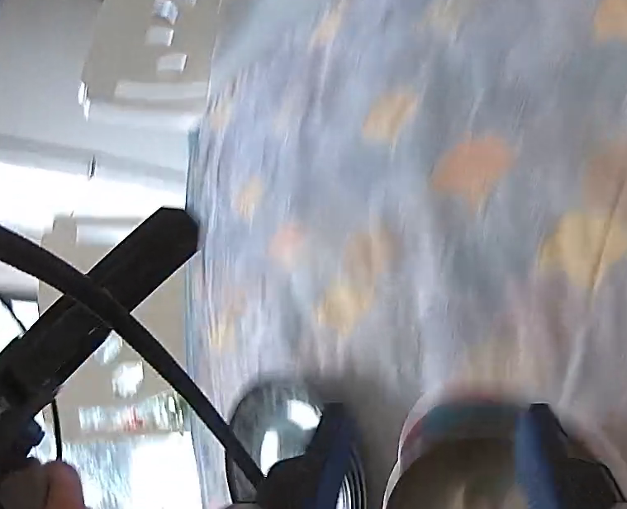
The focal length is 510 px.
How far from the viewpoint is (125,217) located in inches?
31.43

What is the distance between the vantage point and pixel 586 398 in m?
0.241

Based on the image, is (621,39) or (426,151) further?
(426,151)

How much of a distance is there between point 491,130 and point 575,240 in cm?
9.7

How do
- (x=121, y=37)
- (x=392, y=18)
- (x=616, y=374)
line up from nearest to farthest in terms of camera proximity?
(x=616, y=374)
(x=392, y=18)
(x=121, y=37)

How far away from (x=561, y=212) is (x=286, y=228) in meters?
0.280

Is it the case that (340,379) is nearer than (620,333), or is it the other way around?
(620,333)

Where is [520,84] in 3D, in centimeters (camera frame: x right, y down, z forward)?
(12.9, -11.3, 29.7)

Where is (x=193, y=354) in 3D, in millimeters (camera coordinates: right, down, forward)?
(-156, 124, 632)

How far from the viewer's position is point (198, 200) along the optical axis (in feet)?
2.174

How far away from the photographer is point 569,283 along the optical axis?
259mm

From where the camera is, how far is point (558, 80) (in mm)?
275

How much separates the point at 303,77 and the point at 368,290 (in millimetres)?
252

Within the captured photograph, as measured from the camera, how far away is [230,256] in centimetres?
57.0

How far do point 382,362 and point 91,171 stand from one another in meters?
1.016

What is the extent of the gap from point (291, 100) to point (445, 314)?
30.2 centimetres

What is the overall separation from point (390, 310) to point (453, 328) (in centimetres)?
5.9

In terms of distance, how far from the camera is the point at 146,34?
2.431 feet

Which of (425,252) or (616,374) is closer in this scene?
(616,374)

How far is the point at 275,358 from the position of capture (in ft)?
1.564

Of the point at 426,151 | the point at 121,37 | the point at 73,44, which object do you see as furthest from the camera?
the point at 73,44

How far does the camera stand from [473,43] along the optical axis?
1.099ft

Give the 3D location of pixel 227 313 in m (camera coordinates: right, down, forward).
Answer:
(-0.096, 0.063, 0.557)
